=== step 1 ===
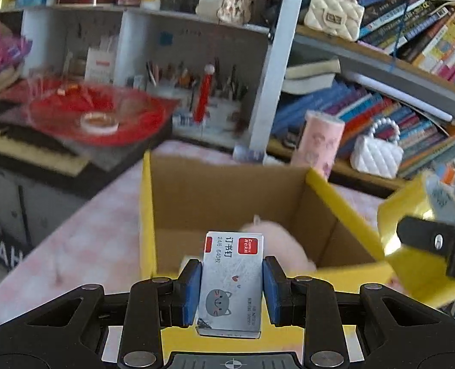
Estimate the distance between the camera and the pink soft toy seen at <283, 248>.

roughly 347mm

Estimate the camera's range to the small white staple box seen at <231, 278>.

roughly 128mm

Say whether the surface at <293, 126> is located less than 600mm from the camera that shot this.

no

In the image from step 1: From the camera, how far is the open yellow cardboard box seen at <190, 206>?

roughly 429mm

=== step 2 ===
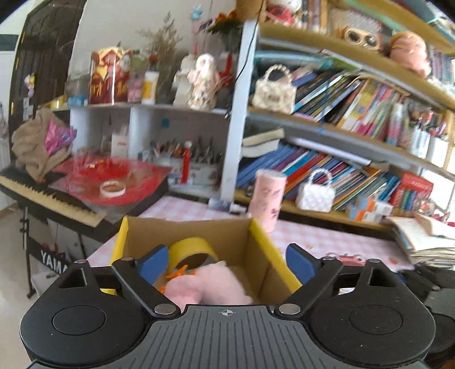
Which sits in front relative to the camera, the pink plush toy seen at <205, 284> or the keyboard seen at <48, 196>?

the pink plush toy

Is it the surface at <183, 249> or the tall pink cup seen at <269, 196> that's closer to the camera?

the surface at <183, 249>

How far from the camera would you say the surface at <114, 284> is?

roughly 81mm

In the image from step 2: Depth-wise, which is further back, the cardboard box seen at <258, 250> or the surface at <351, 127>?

the surface at <351, 127>

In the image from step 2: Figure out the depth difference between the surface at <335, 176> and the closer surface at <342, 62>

roughly 193mm

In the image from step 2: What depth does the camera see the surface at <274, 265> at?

roughly 303mm

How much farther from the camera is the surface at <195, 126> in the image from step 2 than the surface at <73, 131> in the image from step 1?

360mm

